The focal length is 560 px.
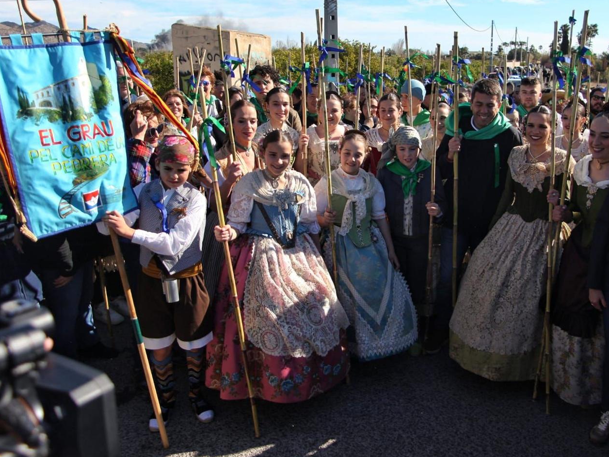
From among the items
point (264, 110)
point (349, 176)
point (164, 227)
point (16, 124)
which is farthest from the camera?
point (264, 110)

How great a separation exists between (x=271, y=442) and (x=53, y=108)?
6.96ft

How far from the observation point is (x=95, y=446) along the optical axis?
1037mm

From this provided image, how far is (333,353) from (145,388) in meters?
1.30

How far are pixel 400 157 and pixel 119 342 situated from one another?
2.63 metres

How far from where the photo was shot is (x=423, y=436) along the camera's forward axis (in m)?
3.28

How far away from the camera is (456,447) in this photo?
317cm

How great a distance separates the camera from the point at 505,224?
367 centimetres

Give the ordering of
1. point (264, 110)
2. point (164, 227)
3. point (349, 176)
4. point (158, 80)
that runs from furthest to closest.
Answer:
point (158, 80) > point (264, 110) > point (349, 176) > point (164, 227)

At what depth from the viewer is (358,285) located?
3.88m

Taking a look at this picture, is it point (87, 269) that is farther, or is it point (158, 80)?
point (158, 80)

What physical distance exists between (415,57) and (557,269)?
495 centimetres

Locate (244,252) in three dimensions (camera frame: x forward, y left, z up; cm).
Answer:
(357, 36, -15)

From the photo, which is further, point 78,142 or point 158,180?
point 158,180

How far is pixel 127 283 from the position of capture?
3004mm

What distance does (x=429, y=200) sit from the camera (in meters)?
4.16

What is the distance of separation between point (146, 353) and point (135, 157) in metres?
1.46

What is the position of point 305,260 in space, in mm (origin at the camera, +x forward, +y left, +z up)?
(3651, -15, -205)

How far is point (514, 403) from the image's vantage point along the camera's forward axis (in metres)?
3.54

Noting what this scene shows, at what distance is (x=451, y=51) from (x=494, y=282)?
5.95 feet

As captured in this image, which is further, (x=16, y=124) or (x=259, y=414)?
(x=259, y=414)

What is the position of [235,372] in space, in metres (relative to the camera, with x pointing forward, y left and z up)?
(3.56, 0.41, -0.88)

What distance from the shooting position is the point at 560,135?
17.0 ft
